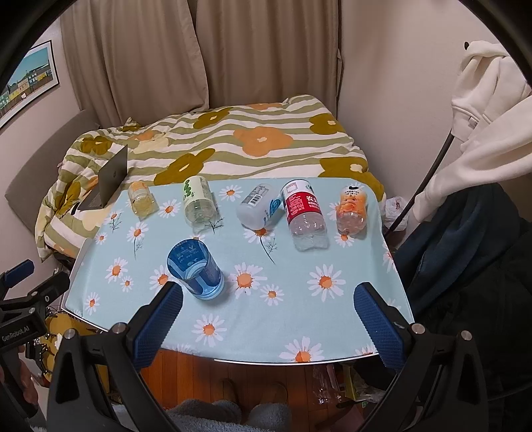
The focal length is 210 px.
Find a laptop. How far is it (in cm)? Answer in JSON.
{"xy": [108, 181], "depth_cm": 74.3}
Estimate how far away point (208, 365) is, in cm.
82.4
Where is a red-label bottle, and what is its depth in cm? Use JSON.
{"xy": [304, 213], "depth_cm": 33.9}
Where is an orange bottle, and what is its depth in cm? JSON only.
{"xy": [353, 208], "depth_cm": 34.2}
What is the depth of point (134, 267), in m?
0.35
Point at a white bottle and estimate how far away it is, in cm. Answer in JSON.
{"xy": [261, 209], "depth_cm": 35.8}
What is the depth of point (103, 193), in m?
0.72
